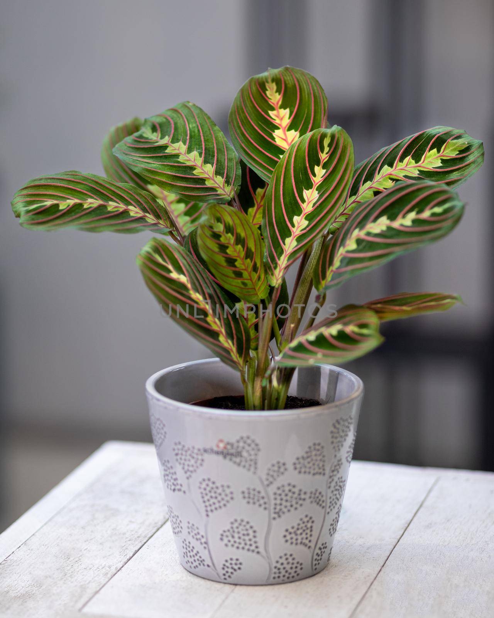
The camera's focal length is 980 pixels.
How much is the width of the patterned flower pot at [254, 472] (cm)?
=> 14.8
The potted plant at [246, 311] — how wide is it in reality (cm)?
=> 28.8
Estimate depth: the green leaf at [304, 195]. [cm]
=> 61.9
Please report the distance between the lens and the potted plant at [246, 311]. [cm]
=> 66.3
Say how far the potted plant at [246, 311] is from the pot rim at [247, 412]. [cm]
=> 8.5
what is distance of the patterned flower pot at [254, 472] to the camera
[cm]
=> 60.9
